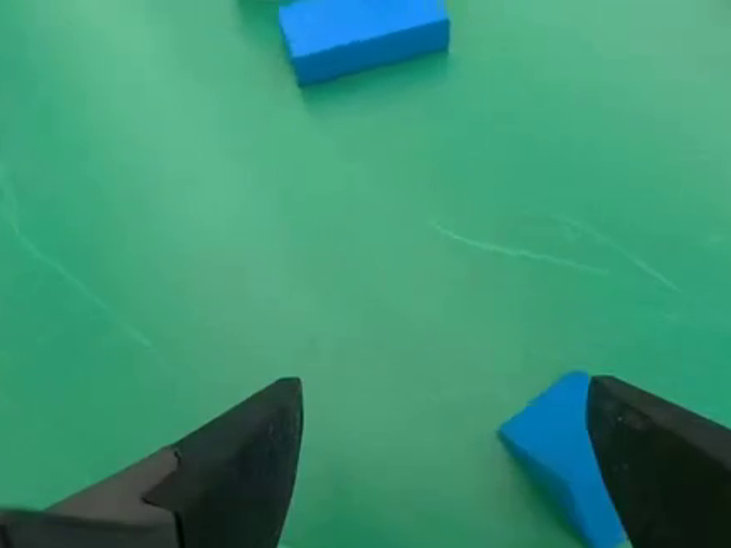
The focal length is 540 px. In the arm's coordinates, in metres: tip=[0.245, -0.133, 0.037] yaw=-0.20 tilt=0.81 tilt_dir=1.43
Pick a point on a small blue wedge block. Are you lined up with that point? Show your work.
Small blue wedge block: pixel (563, 463)
Spot straight below the gripper: (436, 444)
Offset right in the image ≈ 0.030 m
Offset up in the image ≈ -0.008 m
Image right, in the arm's axes = (cos(yaw), sin(yaw)) = (cos(-0.20), sin(-0.20)) = (0.980, -0.199)
Image up, in the arm's axes = (-sin(yaw), cos(yaw)) = (0.199, 0.980)
Move = offset right * image right + offset up * image up = 0.030 * (0.980, -0.199) + (-0.008) * (0.199, 0.980) = (0.028, -0.014) m
New position = tip + move = (0.245, -0.133) + (0.028, -0.014) = (0.273, -0.147) m
Length of the move = sqrt(0.028^2 + (-0.014)^2) = 0.031 m
Lined up (within 0.02 m)? 0.031 >= 0.02, so no
